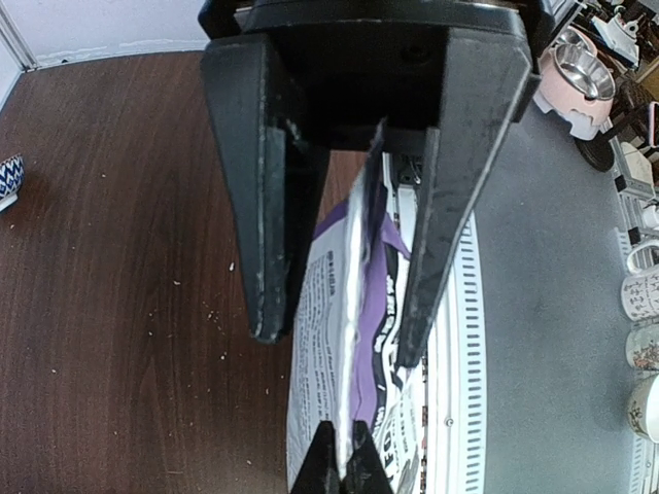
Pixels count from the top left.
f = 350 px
(1) Tell me how far into the scene point [277, 321] sits, measured from the camera.
A. 6.8 inches B. 3.4 inches
Solution: B.
(2) Let me check the distance from point [434, 246] to point [277, 321].
A. 1.7 inches B. 0.4 inches C. 0.8 inches
Solution: A.
(3) Please verify whether the lens is less than 32 inches from point [195, 100].
A. Yes B. No
Solution: A.
(4) Where along the depth axis is point [192, 362], counting from the camera?
A. 19.4 inches B. 7.0 inches C. 9.8 inches D. 13.8 inches
Solution: D.
(5) From the camera, how far is point [609, 333]?
A. 17.2 inches B. 33.6 inches
Solution: A.
(6) If you measured from the camera, would point [554, 442] or point [434, 246] be closer?
A. point [434, 246] B. point [554, 442]
Solution: A.
(7) Where along the depth axis is point [590, 469], counting from the camera?
A. 14.5 inches B. 9.1 inches
Solution: A.
